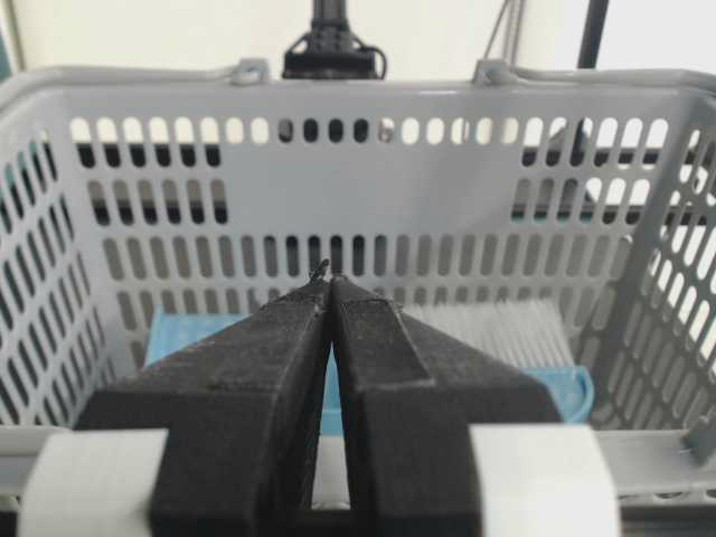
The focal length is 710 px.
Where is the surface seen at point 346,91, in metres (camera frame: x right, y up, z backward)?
(0.001, 0.098, -0.404)

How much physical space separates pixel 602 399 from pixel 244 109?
0.35 m

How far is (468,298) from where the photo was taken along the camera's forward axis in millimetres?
521

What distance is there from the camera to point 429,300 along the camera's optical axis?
521 mm

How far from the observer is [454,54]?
1029 millimetres

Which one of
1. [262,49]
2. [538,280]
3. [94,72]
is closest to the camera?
[94,72]

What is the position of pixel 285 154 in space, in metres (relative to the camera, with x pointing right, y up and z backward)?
(-0.036, 0.067, -0.435)

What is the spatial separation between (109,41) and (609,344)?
824 mm

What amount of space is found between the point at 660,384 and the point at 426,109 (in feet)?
0.79

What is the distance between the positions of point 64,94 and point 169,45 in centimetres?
68.2

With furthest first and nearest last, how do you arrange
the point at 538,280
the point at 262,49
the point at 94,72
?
the point at 262,49, the point at 538,280, the point at 94,72

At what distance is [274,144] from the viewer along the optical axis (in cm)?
43.0

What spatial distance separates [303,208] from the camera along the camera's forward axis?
459mm

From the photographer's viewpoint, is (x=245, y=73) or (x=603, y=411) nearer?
(x=245, y=73)

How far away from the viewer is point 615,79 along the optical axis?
1.359ft

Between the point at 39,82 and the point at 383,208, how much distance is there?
8.54 inches

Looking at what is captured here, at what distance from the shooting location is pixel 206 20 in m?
1.01

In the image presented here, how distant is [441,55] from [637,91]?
2.139 feet

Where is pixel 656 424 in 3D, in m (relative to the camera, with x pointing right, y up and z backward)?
(0.207, -0.107, -0.472)

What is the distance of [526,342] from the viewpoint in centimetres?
48.1

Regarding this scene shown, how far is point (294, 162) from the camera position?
0.44 meters

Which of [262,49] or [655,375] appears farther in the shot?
[262,49]
